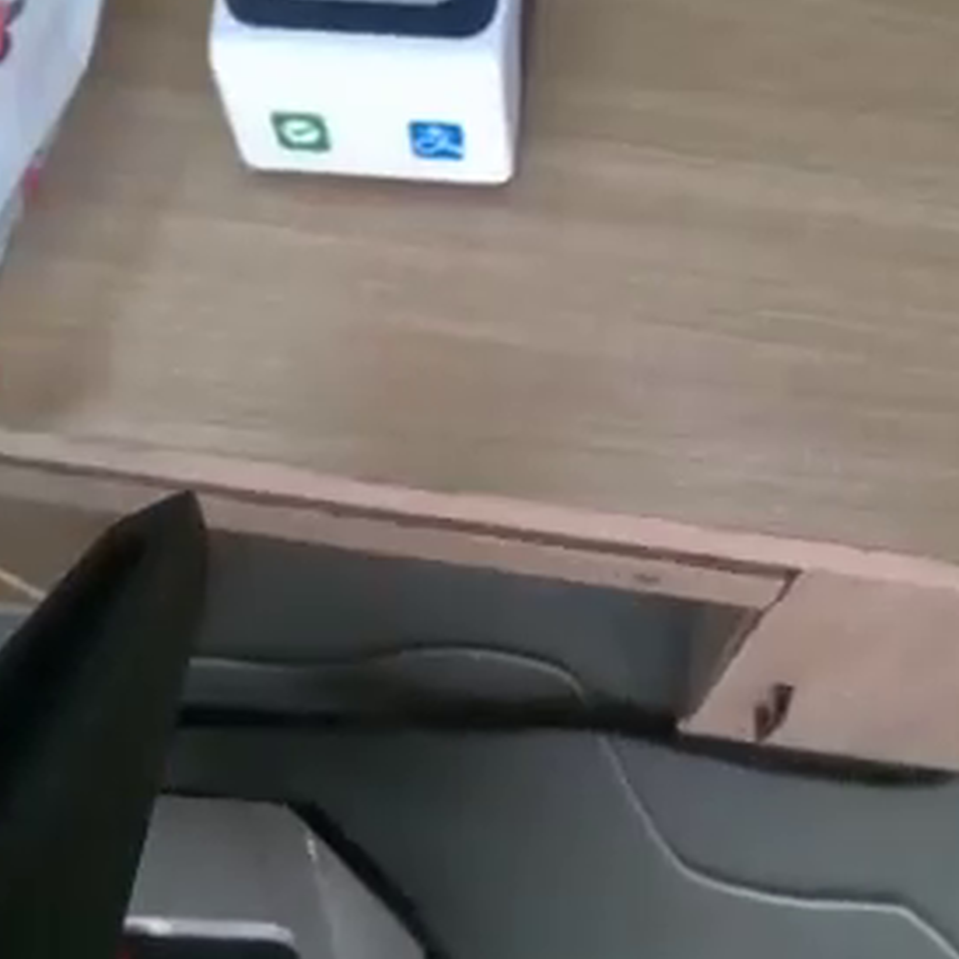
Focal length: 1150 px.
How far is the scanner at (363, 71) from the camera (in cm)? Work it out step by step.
Physical size ≈ 9.8 cm
Endpoints: (211, 71), (519, 71)
Size in the image = 519 - 211 = 308 px
Depth = focal length × physical size / size in the image = 1150 × 9.8 / 308 = 36.6 cm
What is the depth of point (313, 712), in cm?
106.8
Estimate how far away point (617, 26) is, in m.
0.420
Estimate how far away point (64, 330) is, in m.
0.388
